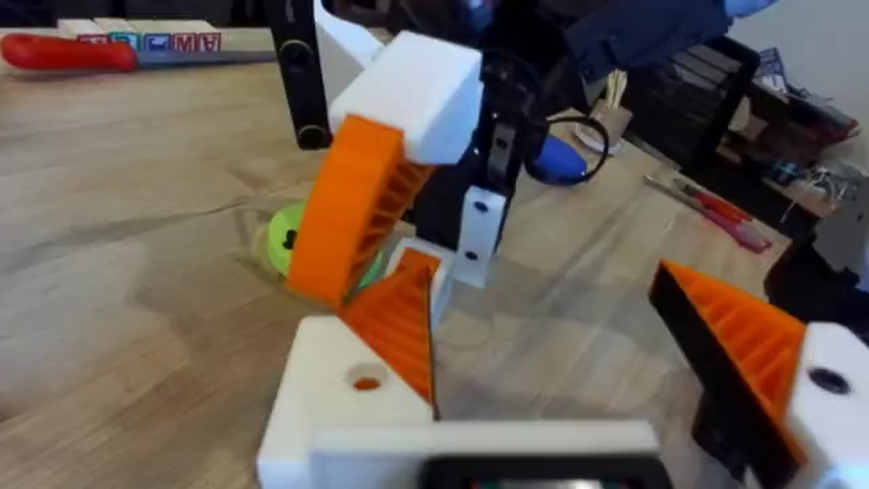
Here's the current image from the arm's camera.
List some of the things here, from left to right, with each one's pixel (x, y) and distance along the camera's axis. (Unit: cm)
red handled screwdriver: [29, 52]; 41.6 cm
green round object: [284, 224]; 37.5 cm
blue oval object: [557, 159]; 63.7 cm
red handled screwdriver: [743, 232]; 72.2 cm

